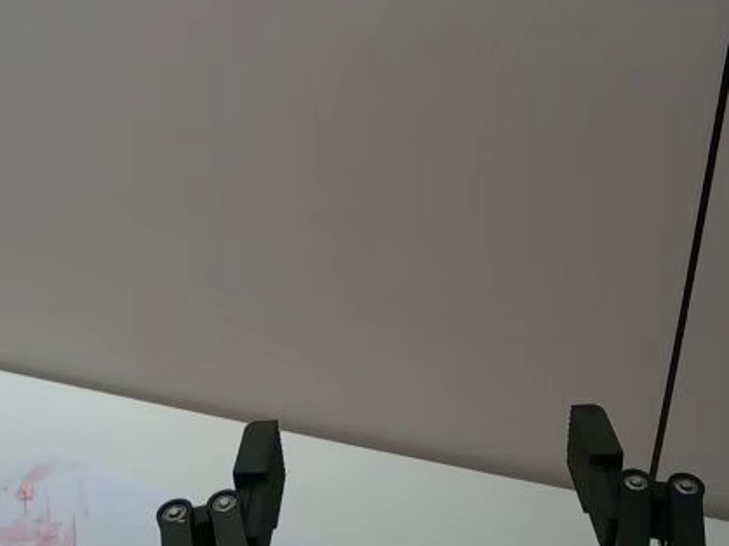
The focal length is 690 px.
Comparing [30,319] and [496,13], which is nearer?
[496,13]

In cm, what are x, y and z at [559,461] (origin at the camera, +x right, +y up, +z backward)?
(12.6, -12.2, -43.6)

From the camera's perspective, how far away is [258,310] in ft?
1.613

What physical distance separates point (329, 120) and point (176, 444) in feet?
0.830

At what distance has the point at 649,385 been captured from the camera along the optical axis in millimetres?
392

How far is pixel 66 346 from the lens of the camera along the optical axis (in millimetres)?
589

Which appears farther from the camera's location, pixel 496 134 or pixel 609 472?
pixel 496 134

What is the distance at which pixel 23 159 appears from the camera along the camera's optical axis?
528 millimetres

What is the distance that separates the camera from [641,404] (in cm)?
39.9

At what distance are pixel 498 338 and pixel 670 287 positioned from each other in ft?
0.350

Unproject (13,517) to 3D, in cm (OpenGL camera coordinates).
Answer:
(-21.2, -14.8, -42.9)

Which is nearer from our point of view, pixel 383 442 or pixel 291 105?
pixel 291 105

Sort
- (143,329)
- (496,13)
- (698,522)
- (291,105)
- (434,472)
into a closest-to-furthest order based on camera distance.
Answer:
(698,522) < (496,13) < (291,105) < (434,472) < (143,329)

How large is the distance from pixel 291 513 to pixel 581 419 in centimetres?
31.9

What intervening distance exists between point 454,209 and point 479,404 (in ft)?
0.434

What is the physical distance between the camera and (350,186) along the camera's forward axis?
0.424 metres

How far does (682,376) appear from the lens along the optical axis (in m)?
0.382

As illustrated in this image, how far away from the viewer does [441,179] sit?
1.307 feet

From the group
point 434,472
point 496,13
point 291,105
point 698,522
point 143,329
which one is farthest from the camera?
point 143,329

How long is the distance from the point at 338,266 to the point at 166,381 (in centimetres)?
19.7

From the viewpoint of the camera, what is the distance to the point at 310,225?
447 mm

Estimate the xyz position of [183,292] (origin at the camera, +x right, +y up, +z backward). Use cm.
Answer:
(-13.2, -1.5, -51.4)

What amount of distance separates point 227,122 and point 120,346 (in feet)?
0.733
